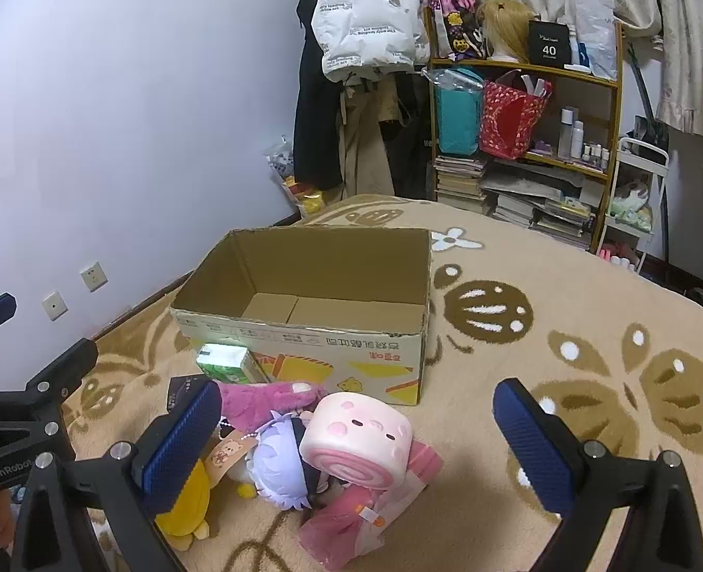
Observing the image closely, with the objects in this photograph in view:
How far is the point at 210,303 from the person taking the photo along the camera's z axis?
1.167 ft

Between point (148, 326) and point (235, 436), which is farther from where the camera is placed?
point (148, 326)

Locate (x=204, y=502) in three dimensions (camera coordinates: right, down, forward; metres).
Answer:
(-0.122, 0.177, 0.202)

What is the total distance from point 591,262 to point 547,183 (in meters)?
0.779

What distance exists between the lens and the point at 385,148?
119.9cm

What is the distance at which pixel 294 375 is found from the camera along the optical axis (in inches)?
12.10

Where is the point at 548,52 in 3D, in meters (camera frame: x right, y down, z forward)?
(0.630, -0.756, 0.687)

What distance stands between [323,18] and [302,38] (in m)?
0.513

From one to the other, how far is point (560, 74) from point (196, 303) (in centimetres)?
115.8

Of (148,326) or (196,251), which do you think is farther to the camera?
(196,251)

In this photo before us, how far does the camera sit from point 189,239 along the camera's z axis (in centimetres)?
119.8

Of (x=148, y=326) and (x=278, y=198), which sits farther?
(x=278, y=198)

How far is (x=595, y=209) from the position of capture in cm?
91.2

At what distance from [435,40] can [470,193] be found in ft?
2.011

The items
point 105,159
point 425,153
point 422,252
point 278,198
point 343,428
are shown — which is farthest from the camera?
point 278,198

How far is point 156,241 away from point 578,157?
162.3 centimetres

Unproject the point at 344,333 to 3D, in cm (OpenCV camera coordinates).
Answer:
(-0.5, 3.6, 24.2)

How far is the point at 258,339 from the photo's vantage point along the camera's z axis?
0.277 metres

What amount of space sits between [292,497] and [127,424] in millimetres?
226

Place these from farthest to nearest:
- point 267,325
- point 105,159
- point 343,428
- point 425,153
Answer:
1. point 425,153
2. point 105,159
3. point 267,325
4. point 343,428

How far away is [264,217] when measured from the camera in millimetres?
1427

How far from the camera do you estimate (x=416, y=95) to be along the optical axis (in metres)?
1.182

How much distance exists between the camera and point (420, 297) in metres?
0.392
